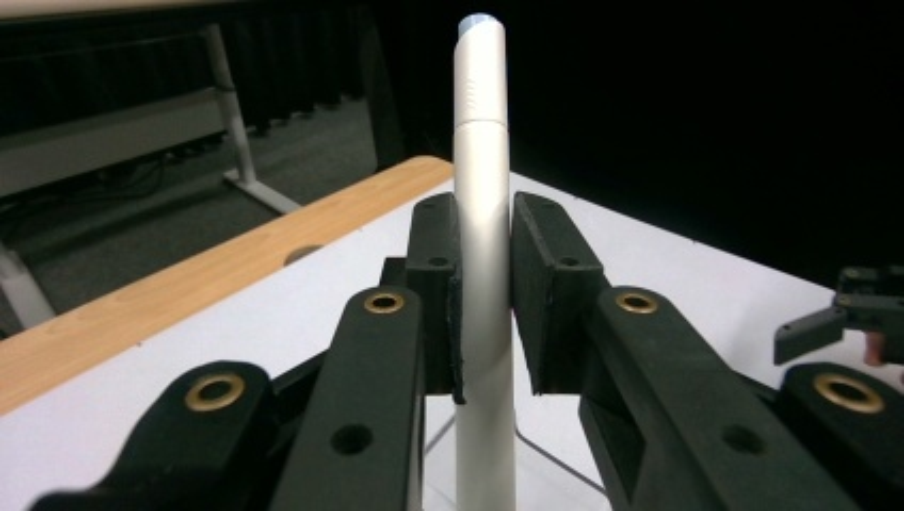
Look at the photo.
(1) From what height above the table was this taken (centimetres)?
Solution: Approximately 24.8 cm.
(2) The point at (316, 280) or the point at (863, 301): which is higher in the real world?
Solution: The point at (863, 301).
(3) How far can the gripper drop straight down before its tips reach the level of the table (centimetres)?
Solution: Approximately 18.0 cm.
